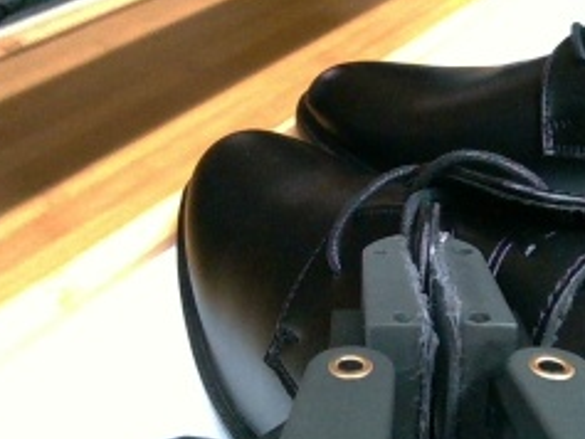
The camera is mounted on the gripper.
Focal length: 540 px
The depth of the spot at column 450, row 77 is 0.240 meters.
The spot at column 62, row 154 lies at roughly 0.318 meters from the camera.
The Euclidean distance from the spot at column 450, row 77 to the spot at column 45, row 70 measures 0.270 meters.
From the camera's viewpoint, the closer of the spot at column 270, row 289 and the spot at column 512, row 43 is the spot at column 270, row 289.
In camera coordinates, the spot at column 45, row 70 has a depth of 0.377 meters.
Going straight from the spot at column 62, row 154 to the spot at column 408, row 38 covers 0.237 meters.
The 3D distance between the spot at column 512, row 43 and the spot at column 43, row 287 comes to 0.334 meters.
